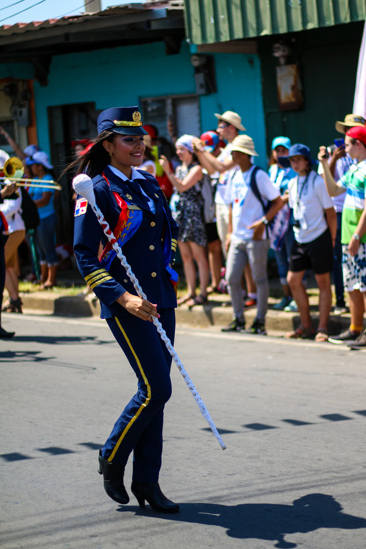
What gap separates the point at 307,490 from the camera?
8199 millimetres

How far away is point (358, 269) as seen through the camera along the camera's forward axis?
14842 mm

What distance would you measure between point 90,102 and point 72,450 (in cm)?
1771

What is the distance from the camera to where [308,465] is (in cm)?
895

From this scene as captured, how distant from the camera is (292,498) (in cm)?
800

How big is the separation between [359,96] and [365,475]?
8.83 metres

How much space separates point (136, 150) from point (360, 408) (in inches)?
158

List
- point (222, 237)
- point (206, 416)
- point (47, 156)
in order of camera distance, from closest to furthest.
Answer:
point (206, 416)
point (222, 237)
point (47, 156)

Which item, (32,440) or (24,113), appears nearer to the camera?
(32,440)

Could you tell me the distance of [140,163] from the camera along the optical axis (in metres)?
8.10

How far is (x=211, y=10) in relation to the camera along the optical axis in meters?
20.1

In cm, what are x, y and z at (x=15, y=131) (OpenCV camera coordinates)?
(-311, -267, 2872)

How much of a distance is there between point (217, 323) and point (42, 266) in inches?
240

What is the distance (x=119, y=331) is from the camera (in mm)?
7793

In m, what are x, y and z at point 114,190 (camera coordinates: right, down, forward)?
(-0.35, -0.43, 7.86)

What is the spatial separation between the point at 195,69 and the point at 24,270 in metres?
5.99

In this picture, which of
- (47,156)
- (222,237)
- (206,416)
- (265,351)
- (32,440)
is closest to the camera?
(206,416)

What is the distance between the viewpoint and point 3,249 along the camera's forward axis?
658 inches

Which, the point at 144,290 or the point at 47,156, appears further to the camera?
the point at 47,156

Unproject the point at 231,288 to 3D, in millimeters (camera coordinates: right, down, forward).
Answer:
(532, 152, 16789)

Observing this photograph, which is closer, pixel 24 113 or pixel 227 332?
pixel 227 332

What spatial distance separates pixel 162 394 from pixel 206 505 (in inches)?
28.7

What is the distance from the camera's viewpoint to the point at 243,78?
22.7 meters
